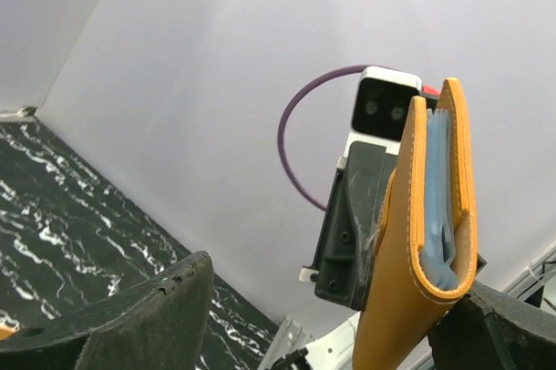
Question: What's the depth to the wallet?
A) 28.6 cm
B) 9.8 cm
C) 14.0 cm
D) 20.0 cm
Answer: B

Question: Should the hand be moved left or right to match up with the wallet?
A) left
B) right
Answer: B

